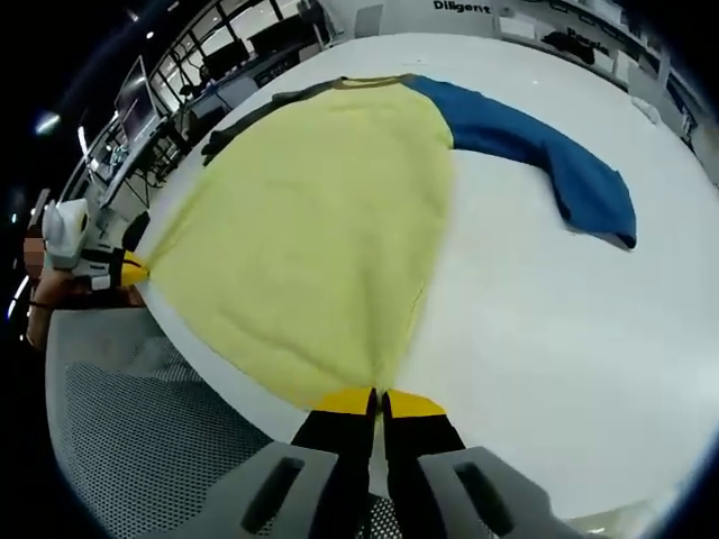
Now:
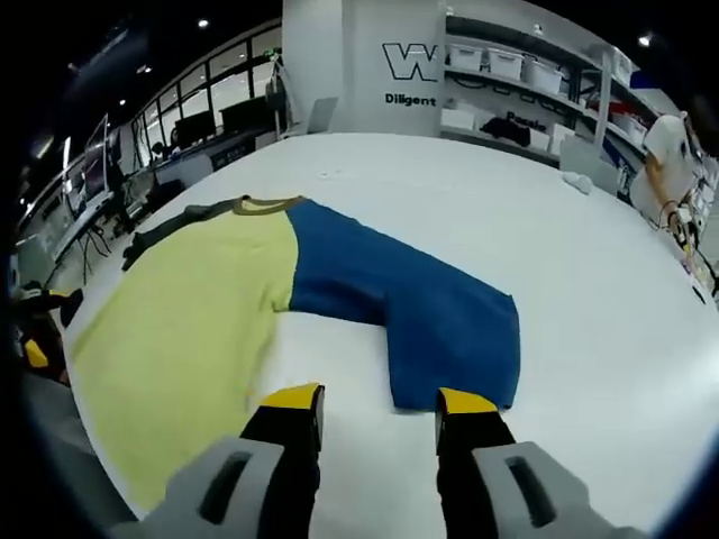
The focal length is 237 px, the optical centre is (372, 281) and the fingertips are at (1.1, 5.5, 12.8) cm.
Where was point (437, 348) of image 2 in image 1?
[587, 186]
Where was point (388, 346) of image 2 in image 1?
[552, 181]
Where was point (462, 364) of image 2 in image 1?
[604, 203]
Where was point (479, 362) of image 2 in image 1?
[613, 203]
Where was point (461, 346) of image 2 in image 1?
[600, 190]
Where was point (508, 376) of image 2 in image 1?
[631, 219]
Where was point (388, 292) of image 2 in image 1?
[543, 141]
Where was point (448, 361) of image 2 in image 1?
[596, 199]
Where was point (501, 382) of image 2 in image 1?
[629, 222]
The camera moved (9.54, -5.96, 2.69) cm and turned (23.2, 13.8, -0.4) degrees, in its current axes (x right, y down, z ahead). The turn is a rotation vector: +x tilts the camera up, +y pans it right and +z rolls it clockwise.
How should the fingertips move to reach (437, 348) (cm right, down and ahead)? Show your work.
In image 1: (587, 186)
Lens distortion: too large to triangulate
Depth ≈ 15.3 cm
Right of the camera ≈ 4.4 cm
Down from the camera ≈ 4.6 cm
Offset = (right, down, depth) − fingertips = (4.4, 4.6, 15.3) − (1.1, 5.5, 12.8) = (3.3, -0.9, 2.5) cm
Between the fingers? no
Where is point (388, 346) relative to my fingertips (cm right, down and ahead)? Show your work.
In image 1: (552, 181)
Lens distortion: too large to triangulate
Depth ≈ 16.0 cm
Right of the camera = (x − centre x) × depth / focal length = (388 − 372) × 16.0 / 237 = 1.1 cm
Down from the camera = (y − centre y) × depth / focal length = (346 − 281) × 16.0 / 237 = 4.4 cm
Offset = (right, down, depth) − fingertips = (1.1, 4.4, 16.0) − (1.1, 5.5, 12.8) = (0.0, -1.1, 3.2) cm
Between the fingers? no
